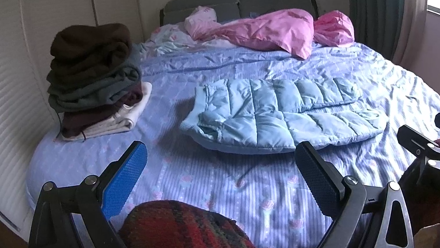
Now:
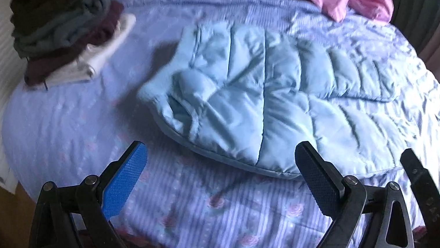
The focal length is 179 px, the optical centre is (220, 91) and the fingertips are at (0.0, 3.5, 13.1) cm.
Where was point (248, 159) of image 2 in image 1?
[252, 143]
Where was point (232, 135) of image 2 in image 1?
[240, 133]
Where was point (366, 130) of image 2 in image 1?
[327, 120]
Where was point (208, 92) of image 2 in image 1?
[222, 120]
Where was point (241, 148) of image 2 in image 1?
[247, 138]
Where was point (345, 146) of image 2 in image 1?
[312, 131]
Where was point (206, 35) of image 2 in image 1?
[212, 90]
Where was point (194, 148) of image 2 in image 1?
[221, 147]
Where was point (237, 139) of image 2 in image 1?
[243, 134]
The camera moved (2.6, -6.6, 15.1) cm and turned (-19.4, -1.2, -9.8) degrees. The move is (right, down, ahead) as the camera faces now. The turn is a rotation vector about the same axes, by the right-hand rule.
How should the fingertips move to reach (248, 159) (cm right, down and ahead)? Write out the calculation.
In image 1: (252, 143)
Lens distortion: small
Corrected for the turn = (252, 143) rotated by (19.4, 1.2, 9.8) degrees = (251, 86)
Disparity in y = 86 − 159 = -73 px
Pixels from centre = 86 − 91 = -5 px
Depth = (focal length × move down − pixels from centre × move ahead) / disparity = (179 × (-6.6) − (-5) × 15.1) / (-73) = (-1181.4 − (-75.5)) / (-73) = -1105.9 / (-73) = 15.1 cm
Right of the camera ≈ 2.5 cm
Down from the camera ≈ 6.1 cm
Offset = (right, down, depth) − fingertips = (2.5, 6.1, 15.1) − (0.0, 3.5, 13.1) = (2.5, 2.6, 2.0) cm
Would the fingertips close on that exact spot? no
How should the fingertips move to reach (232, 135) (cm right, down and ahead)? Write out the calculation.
In image 1: (240, 133)
Lens distortion: small
Corrected for the turn = (240, 133) rotated by (19.4, 1.2, 9.8) degrees = (241, 75)
Disparity in y = 75 − 135 = -60 px
Pixels from centre = 75 − 91 = -16 px
Depth = (focal length × move down − pixels from centre × move ahead) / disparity = (179 × (-6.6) − (-16) × 15.1) / (-60) = (-1181.4 − (-241.6)) / (-60) = -939.8 / (-60) = 15.7 cm
Right of the camera ≈ 1.0 cm
Down from the camera ≈ 4.0 cm
Offset = (right, down, depth) − fingertips = (1.0, 4.0, 15.7) − (0.0, 3.5, 13.1) = (1.0, 0.5, 2.6) cm
Would the fingertips close on that exact spot? no
